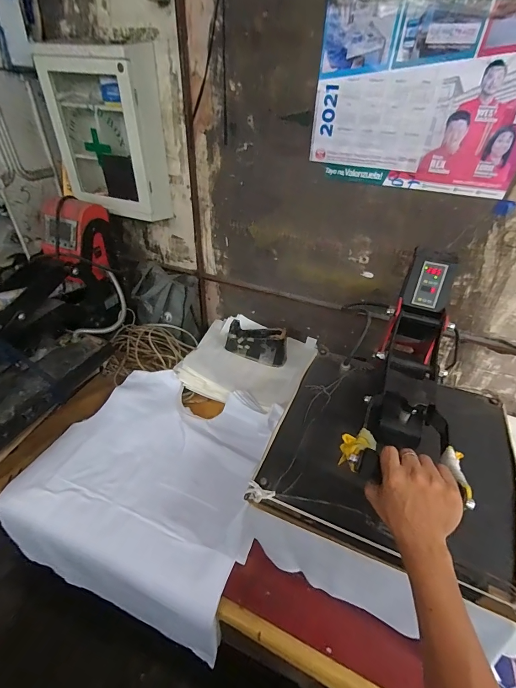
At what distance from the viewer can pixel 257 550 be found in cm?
67.1

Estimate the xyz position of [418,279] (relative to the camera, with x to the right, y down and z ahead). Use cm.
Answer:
(35.7, -14.4, 72.4)

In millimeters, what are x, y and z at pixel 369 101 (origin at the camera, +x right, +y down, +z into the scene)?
(247, -538, 722)

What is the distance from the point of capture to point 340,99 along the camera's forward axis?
2.432 ft

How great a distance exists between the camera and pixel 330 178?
0.839 meters

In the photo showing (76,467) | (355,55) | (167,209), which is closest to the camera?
(355,55)

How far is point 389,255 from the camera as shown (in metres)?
0.888

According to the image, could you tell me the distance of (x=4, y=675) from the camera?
122.1 cm

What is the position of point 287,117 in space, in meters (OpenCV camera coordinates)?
(0.072, -0.555, 0.798)

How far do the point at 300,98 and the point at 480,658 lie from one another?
989 millimetres

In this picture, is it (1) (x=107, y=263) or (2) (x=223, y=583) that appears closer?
(2) (x=223, y=583)

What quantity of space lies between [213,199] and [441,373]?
0.788 meters

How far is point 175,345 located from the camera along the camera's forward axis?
113.6cm

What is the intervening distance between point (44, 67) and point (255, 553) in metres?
1.244

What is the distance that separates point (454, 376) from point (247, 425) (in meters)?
0.659

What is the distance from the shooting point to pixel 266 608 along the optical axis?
23.92 inches

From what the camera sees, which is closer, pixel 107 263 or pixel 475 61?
pixel 475 61

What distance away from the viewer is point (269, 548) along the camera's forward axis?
2.176 feet

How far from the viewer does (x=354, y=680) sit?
1.766 feet

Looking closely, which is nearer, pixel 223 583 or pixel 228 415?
pixel 223 583

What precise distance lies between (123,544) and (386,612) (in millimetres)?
533

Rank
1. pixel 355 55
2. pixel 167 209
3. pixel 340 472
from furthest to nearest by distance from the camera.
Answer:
pixel 167 209
pixel 355 55
pixel 340 472

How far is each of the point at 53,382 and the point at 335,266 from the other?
0.828m
